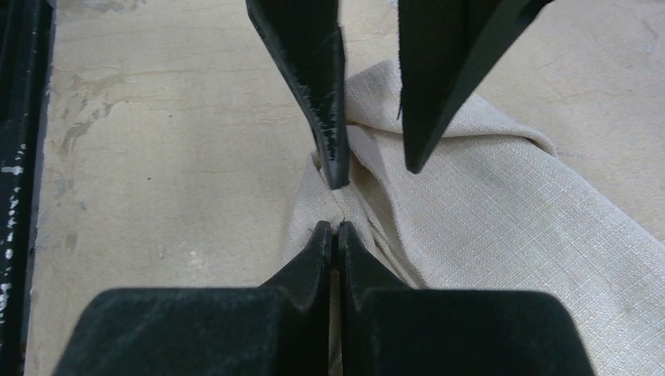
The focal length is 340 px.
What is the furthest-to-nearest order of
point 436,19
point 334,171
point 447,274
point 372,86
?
point 372,86, point 447,274, point 334,171, point 436,19

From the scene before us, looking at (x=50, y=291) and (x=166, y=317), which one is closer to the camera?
(x=166, y=317)

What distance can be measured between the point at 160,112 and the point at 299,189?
107 mm

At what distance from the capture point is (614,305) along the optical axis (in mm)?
143

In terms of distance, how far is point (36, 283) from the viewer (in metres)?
0.16

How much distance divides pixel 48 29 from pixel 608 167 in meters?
0.38

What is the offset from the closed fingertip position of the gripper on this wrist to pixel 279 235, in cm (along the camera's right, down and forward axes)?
(-2.8, 0.5, 1.9)

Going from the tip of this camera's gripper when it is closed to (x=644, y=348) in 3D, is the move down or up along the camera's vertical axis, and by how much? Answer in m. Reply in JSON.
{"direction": "down", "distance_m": 0.047}

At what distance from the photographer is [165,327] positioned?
3.2 cm

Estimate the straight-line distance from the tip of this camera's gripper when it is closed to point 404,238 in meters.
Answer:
0.03

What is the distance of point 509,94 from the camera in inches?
7.96

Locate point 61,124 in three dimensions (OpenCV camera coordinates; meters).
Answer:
(-0.172, -0.043, 0.208)

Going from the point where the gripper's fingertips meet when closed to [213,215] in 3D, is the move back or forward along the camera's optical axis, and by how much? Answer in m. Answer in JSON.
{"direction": "forward", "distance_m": 0.026}

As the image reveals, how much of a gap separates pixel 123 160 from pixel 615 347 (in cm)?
25.6

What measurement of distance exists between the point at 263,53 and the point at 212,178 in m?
0.10

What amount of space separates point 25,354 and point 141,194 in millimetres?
85

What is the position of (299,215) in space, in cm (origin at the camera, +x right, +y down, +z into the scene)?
(-2.0, 1.1, 16.9)

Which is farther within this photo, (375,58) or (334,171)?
(375,58)

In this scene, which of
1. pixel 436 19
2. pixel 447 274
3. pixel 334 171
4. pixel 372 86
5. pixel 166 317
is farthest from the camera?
pixel 372 86

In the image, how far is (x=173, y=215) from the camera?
0.579 feet

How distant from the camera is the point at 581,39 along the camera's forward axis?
0.722 feet

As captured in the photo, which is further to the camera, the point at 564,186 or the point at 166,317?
the point at 564,186

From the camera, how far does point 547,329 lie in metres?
0.03

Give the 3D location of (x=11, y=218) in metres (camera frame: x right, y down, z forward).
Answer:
(-0.172, 0.013, 0.177)

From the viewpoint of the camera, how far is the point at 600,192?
0.563ft

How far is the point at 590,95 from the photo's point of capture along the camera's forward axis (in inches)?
7.86

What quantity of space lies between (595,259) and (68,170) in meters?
0.28
